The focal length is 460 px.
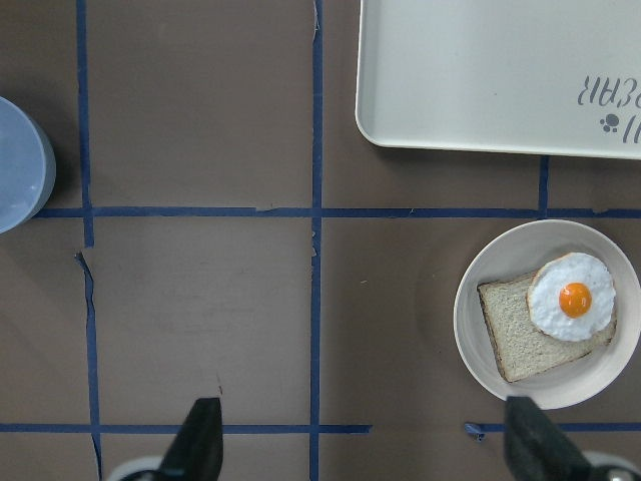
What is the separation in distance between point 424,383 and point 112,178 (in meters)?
0.397

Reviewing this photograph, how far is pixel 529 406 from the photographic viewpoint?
0.445 ft

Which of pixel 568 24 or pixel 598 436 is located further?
pixel 598 436

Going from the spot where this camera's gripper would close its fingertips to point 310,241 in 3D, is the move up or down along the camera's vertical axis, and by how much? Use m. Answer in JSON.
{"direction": "up", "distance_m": 0.059}

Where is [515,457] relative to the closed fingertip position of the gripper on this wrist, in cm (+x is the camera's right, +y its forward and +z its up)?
(4.4, -2.3, -0.6)

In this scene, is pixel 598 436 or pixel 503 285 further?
pixel 598 436

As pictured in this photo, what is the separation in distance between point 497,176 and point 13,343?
0.546m

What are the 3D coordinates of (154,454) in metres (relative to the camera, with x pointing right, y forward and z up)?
(-0.185, 0.510, -0.233)

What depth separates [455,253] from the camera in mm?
497

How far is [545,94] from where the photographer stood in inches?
19.00

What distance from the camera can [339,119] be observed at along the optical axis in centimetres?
48.2

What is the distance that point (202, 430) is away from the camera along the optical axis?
126mm

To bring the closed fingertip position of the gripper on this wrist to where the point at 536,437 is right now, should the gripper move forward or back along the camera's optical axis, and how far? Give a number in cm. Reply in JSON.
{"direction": "back", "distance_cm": 3.7}

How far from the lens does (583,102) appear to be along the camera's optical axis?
1.588 ft

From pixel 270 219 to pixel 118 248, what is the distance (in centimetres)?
16.3

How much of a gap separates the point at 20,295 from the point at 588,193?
61.4 centimetres

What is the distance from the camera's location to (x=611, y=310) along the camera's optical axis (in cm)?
48.2

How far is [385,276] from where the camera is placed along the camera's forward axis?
49.8 centimetres

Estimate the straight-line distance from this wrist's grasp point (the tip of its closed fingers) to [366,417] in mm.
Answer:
377

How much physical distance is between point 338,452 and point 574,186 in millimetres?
385

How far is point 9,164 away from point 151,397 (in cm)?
28.1

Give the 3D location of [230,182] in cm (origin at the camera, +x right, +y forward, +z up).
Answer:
(-9.7, 48.6, 6.2)

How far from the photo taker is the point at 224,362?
0.503m

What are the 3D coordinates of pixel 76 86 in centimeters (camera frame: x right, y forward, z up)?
(-25.3, 47.5, 16.0)
